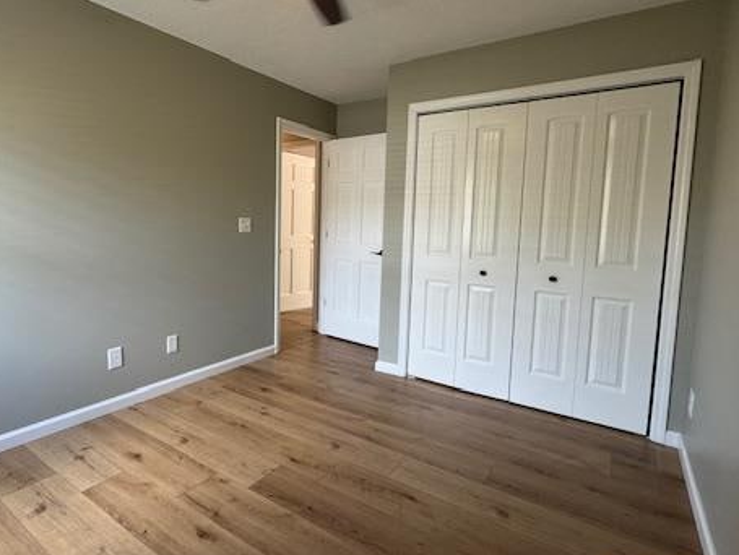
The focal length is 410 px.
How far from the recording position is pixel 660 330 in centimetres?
249

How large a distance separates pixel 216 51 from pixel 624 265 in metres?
2.97

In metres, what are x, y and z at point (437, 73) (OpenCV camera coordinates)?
(0.46, -1.44, 2.89)

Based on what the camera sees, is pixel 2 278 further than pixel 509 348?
No

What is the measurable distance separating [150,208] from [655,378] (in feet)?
10.4

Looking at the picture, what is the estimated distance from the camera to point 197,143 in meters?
2.73

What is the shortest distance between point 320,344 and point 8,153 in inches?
112

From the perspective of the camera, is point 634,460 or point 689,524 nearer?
point 689,524

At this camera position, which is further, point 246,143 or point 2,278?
point 246,143

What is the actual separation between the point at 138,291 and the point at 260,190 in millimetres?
1266

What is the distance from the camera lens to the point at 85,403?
2.29 meters

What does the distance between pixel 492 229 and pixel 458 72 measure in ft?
3.60

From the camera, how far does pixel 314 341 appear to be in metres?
4.13

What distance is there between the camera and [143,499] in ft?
5.68

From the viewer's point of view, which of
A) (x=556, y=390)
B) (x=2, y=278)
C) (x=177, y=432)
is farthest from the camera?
(x=556, y=390)

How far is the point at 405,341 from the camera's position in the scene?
129 inches

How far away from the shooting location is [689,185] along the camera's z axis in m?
2.34

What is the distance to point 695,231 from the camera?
92.5 inches

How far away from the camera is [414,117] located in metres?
3.00

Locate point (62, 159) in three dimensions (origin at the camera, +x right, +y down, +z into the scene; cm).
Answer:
(-166, -64, 202)

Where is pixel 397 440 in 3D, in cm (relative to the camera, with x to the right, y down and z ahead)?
(13, 90, 236)

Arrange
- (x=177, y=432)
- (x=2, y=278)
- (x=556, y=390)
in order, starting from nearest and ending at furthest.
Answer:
(x=2, y=278), (x=177, y=432), (x=556, y=390)

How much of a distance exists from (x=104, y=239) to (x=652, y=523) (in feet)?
9.86
